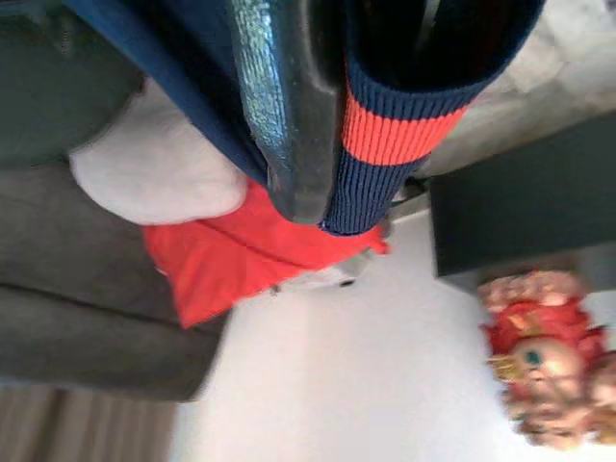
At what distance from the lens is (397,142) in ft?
0.198

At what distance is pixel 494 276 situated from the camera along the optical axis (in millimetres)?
1023

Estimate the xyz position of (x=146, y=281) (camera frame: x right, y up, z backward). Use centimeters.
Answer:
(-41.0, -11.6, -97.7)

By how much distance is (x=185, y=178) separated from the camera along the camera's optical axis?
61.7cm

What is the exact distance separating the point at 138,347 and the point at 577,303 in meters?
1.075

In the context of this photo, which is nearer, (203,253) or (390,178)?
(390,178)

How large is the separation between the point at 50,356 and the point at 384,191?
104.2cm

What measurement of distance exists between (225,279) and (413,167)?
2.635ft

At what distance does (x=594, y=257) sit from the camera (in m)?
0.871

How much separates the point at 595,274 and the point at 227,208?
902 millimetres

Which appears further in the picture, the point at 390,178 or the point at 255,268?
the point at 255,268

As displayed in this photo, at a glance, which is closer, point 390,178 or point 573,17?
point 390,178

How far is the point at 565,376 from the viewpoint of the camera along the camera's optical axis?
0.848 metres

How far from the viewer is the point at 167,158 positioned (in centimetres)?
59.0

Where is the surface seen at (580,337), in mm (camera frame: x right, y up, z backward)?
(616, -230, -864)

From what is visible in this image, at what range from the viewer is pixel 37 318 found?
85.3 centimetres

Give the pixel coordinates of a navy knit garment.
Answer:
(404, 107)

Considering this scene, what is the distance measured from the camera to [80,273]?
2.908ft
